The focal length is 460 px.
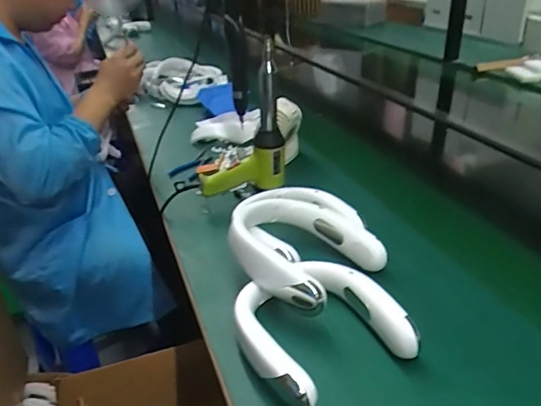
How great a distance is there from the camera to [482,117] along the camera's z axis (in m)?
1.944

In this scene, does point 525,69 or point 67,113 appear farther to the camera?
point 525,69

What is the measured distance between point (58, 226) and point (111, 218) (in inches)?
4.19

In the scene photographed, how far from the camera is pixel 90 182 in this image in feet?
3.022

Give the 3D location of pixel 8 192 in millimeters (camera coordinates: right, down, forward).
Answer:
(-461, -18, 812)

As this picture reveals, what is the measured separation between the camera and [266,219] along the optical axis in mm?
722

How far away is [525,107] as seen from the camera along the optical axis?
186.5 centimetres

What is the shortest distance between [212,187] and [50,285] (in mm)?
439

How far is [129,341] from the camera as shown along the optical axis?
4.926ft

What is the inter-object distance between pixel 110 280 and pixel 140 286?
73 mm

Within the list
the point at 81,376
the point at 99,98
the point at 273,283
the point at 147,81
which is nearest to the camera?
the point at 273,283

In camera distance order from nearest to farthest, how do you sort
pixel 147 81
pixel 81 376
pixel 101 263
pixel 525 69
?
1. pixel 81 376
2. pixel 101 263
3. pixel 147 81
4. pixel 525 69

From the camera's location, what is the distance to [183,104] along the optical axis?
3.845 feet

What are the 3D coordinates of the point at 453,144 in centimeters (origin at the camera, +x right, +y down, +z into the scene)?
(86.6, -27.6, 218.5)

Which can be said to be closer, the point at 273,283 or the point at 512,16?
the point at 273,283

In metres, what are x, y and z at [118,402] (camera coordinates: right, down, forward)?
(-0.275, 0.360, 0.833)

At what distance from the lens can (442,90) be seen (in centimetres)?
166.1

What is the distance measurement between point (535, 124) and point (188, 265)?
1.811 meters

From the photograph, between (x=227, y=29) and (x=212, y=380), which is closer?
(x=227, y=29)

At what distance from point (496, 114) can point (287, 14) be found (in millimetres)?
1027

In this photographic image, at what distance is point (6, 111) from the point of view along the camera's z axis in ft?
2.298

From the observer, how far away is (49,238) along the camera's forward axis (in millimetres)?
951

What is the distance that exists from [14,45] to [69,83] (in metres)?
0.620
